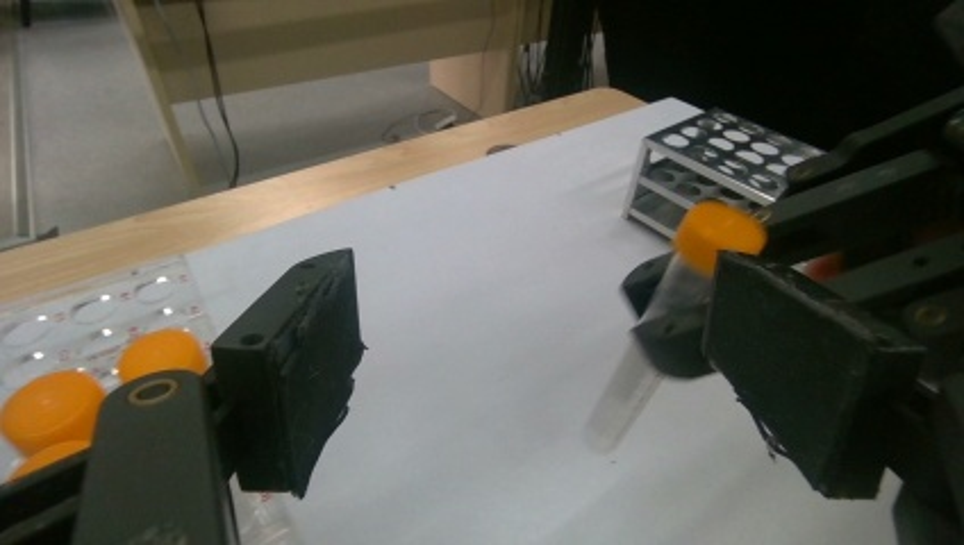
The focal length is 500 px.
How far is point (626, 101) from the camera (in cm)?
64.9
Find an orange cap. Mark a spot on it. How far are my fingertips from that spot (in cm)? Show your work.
Where the fingertips would meet: pixel (525, 281), depth ≈ 11.2 cm
Orange cap: pixel (717, 228), depth ≈ 12.7 cm
Ahead = object depth - fingertip depth = 12.7 - 11.2 = 1.5 cm
Right of the fingertips ≈ 5.1 cm
Down from the fingertips ≈ -1.3 cm
Total distance = sqrt(ahead^2 + right^2 + down^2) = sqrt(1.5^2 + 5.1^2 + (-1.3)^2) = 5.5 cm
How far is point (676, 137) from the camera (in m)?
0.364
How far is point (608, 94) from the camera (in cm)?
66.4
